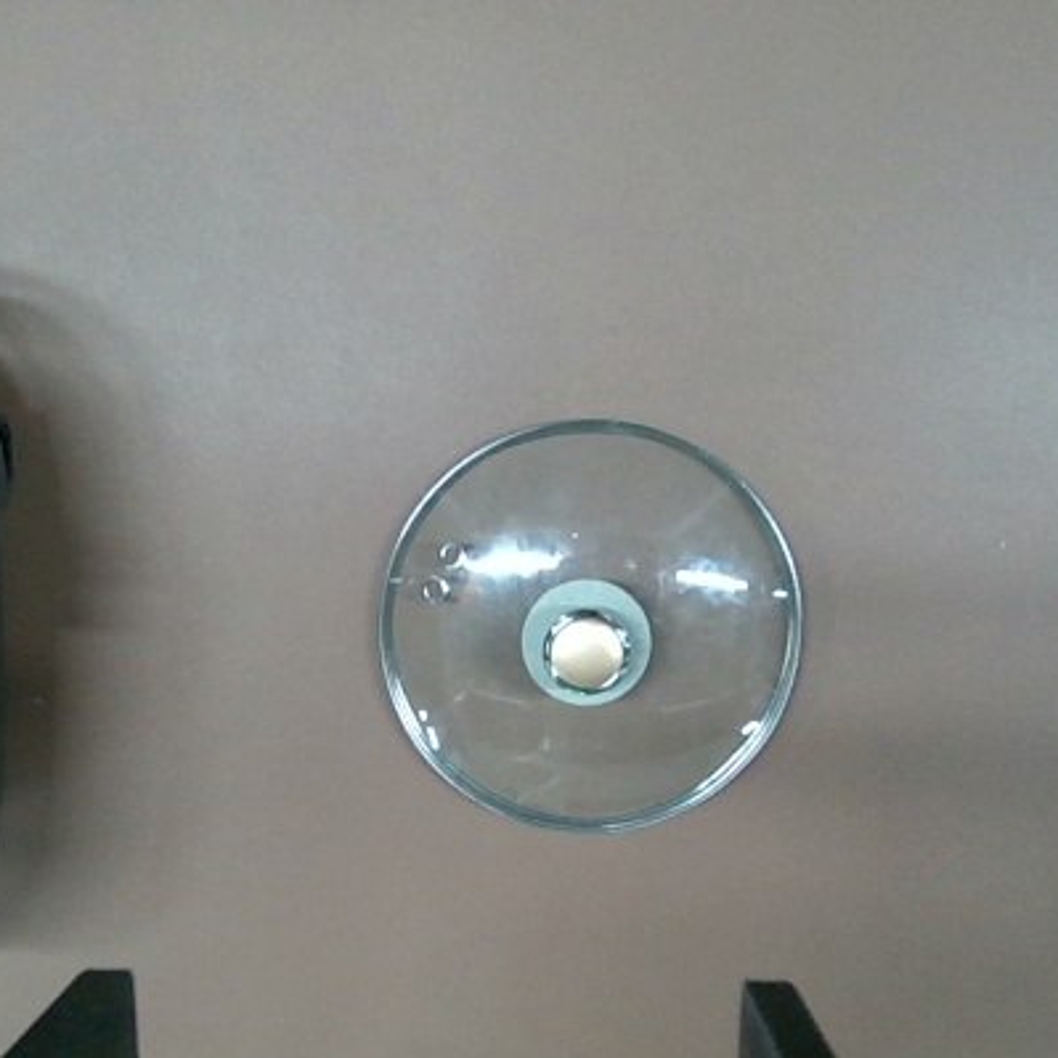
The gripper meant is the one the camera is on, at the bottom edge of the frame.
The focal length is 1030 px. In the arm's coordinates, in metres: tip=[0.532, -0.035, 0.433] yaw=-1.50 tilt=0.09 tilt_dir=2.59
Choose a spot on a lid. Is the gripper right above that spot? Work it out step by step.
Lid: at (592, 616)
Spot straight below the gripper: (524, 640)
Offset right in the image ≈ 0.037 m
Offset up in the image ≈ 0.014 m
Image right, in the arm's axes = (cos(yaw), sin(yaw)) = (cos(-1.50), sin(-1.50)) = (0.071, -0.997)
Image up, in the arm's axes = (-sin(yaw), cos(yaw)) = (0.997, 0.071)
Move = offset right × image right + offset up × image up = 0.037 × (0.071, -0.997) + 0.014 × (0.997, 0.071) = (0.017, -0.036) m
Target = tip + move = (0.532, -0.035) + (0.017, -0.036) = (0.549, -0.071) m
Distance to move = √(0.017² + (-0.036)²) = 0.040 m
Lined up (within 0.02 m)? 0.040 ≥ 0.02, so no
